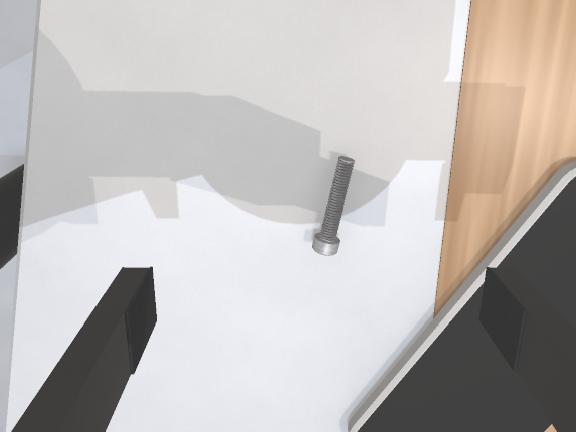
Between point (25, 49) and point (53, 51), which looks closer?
point (53, 51)

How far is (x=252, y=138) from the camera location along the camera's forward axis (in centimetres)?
17.7

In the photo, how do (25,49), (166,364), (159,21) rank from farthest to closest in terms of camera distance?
(25,49) > (166,364) > (159,21)

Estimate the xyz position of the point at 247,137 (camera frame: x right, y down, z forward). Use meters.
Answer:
(-0.013, -0.026, 0.177)

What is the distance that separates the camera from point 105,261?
19.4 cm

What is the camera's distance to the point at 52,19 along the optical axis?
16.3 centimetres

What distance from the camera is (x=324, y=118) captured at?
0.174 m

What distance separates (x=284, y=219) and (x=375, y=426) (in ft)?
0.310

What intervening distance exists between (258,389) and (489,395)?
92 mm

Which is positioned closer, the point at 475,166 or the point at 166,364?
the point at 475,166

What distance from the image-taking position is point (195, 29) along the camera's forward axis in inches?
6.45

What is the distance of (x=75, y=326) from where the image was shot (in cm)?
20.5

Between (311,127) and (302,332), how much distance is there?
81mm

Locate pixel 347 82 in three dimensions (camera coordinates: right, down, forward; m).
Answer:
(0.019, -0.043, 0.170)

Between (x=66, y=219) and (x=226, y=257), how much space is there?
5.8 cm

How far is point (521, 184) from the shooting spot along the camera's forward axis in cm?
18.2

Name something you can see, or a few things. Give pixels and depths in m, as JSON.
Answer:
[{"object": "phone", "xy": [460, 360], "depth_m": 0.200}, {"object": "bolt", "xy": [334, 209], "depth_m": 0.179}]

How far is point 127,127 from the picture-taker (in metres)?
0.175
